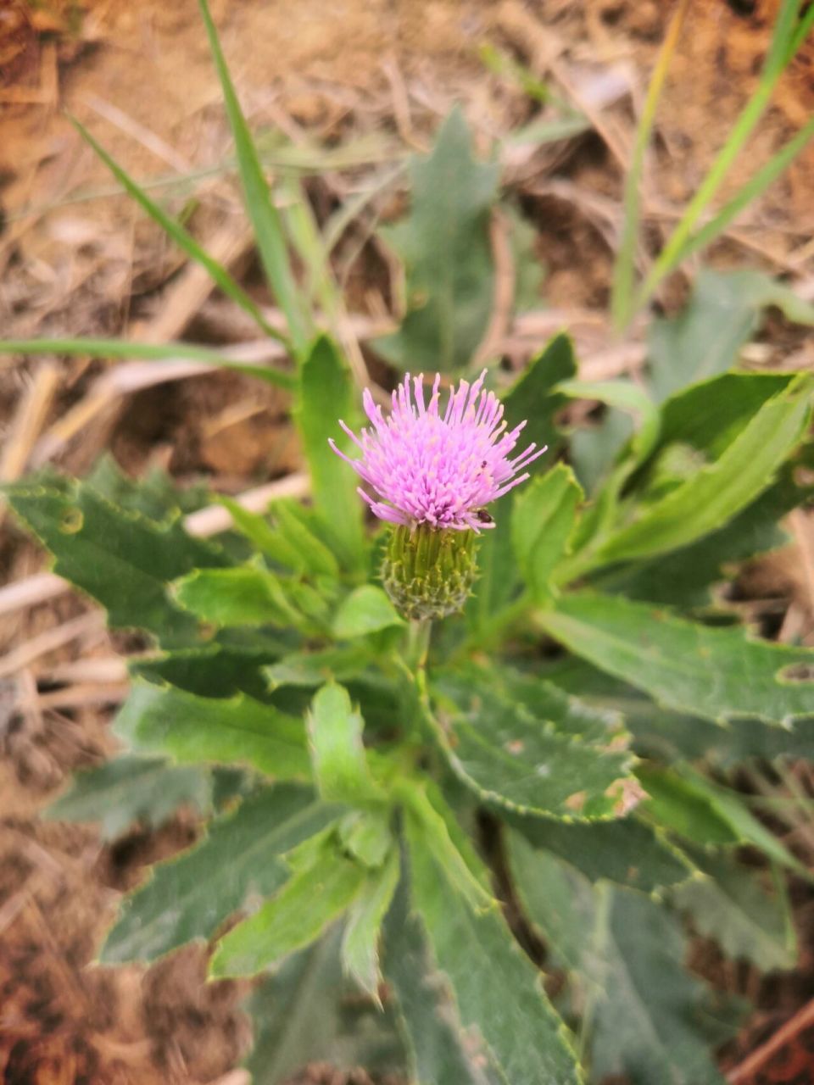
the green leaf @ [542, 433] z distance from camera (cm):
17.2
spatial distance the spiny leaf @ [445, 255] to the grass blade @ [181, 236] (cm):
5.0
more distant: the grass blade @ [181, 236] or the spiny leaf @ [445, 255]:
spiny leaf
